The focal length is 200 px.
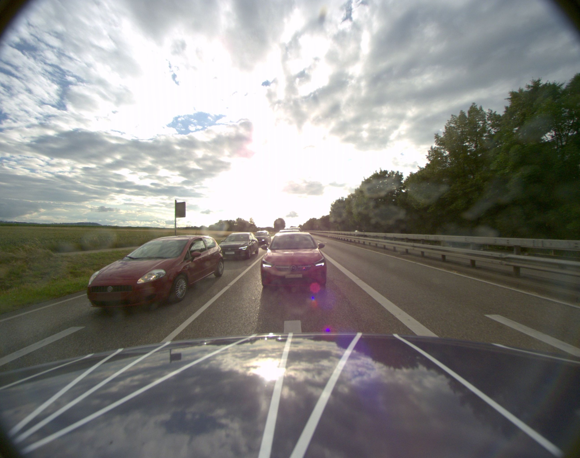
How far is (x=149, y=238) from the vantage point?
22.2 m

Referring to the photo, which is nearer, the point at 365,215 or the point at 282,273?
the point at 282,273

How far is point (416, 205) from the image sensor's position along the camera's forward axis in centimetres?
2720

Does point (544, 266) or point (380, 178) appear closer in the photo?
point (544, 266)

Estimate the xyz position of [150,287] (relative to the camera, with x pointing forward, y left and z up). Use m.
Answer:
(3.96, 2.75, -1.08)

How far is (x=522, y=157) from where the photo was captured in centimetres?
1307

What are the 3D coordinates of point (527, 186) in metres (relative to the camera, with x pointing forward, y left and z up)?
(13.31, -15.44, 2.91)

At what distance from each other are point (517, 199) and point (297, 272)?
63.0 ft

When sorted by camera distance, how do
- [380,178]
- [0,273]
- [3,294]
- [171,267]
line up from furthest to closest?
[380,178] → [0,273] → [3,294] → [171,267]

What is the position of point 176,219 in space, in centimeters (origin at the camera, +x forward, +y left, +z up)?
(1336, 753, 78)

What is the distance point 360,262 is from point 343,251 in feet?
14.6

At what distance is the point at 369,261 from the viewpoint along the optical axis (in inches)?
390

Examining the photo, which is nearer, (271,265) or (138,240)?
(271,265)

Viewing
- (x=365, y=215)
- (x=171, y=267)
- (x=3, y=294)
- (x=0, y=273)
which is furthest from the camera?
(x=365, y=215)

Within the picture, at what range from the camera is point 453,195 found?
18.8 meters

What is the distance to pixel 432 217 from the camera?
26948 millimetres

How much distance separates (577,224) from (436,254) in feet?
38.1

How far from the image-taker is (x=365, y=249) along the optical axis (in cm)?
1489

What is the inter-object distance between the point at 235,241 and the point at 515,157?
64.6ft

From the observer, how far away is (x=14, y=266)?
783cm

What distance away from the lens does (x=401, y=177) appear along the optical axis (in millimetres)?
39017

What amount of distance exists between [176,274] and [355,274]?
559 centimetres

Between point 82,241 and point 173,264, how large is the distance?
648 inches
